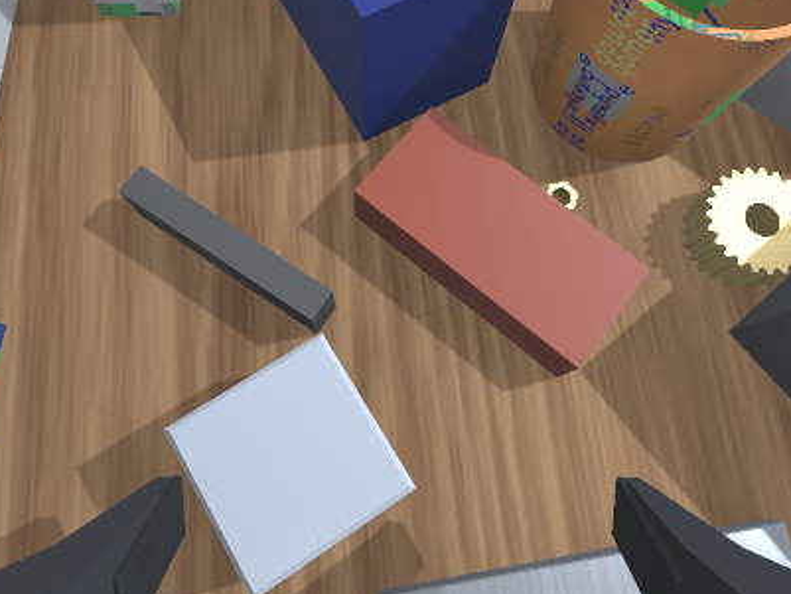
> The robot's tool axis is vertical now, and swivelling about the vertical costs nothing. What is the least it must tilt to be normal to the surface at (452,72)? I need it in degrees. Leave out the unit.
90
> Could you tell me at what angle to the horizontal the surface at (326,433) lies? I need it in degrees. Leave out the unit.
0
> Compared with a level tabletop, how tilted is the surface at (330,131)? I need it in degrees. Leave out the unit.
0
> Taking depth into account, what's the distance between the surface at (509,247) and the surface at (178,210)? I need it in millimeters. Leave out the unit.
96
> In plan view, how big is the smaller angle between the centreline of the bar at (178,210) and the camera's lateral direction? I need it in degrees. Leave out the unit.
33
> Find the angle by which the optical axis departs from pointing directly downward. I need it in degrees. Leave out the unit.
14
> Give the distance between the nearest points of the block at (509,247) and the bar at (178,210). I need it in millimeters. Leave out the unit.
27
